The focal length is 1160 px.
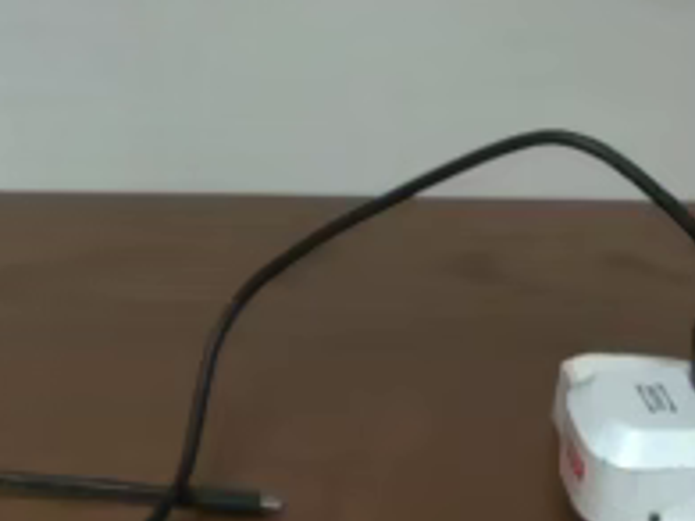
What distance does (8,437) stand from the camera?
42.1 centimetres

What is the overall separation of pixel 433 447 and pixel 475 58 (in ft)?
0.811

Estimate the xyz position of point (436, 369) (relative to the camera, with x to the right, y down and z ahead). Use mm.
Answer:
(36, 45, 476)

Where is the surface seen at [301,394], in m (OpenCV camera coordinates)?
(-0.018, 0.053, 0.455)

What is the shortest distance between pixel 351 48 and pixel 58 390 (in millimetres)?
242

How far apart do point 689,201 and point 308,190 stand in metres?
0.209

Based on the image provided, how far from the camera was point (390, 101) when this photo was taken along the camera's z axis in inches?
23.90

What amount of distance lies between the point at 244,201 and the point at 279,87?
2.51 inches

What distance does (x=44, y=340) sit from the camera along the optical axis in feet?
1.586

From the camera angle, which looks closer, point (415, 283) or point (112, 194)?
point (415, 283)

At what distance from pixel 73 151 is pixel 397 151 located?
0.169m

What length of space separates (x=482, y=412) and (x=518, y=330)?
7.1cm

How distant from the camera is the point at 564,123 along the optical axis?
0.617 meters

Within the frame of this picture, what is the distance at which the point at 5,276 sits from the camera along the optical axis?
535 mm

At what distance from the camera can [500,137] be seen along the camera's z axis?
620 mm

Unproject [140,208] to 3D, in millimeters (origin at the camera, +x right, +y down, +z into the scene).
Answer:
(-108, -26, 608)

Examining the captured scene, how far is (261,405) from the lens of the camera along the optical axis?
448 mm

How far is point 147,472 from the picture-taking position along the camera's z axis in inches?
15.91

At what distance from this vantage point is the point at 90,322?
501 mm
